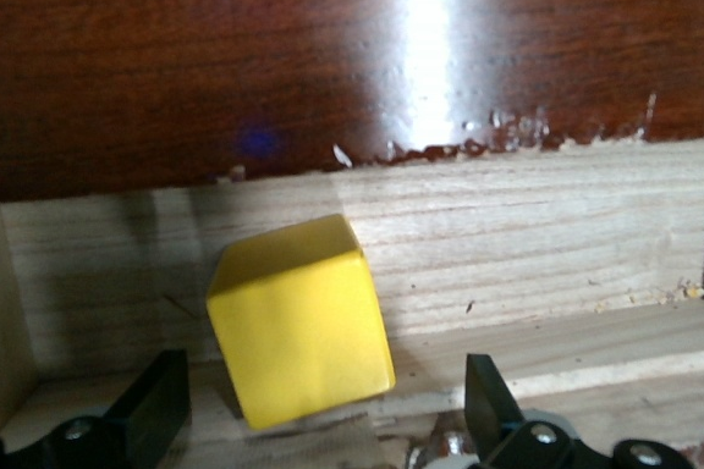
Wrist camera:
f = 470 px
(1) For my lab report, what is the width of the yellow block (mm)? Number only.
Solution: 48
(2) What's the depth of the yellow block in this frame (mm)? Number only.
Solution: 139
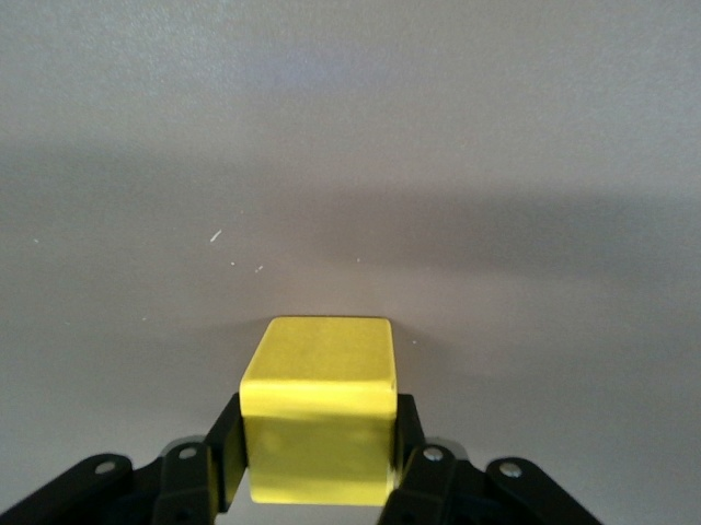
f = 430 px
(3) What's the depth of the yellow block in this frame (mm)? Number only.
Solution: 132
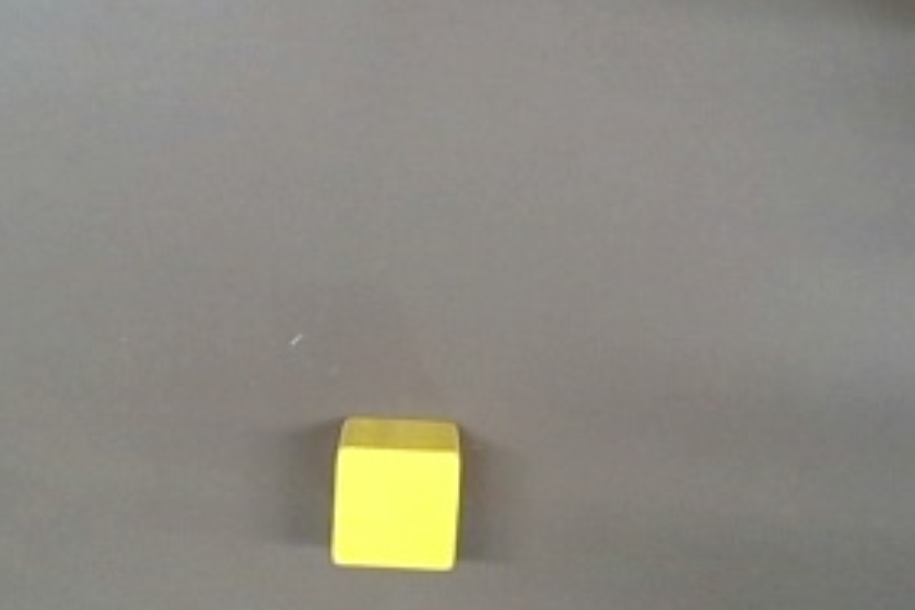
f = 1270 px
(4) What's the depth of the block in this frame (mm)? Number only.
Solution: 507
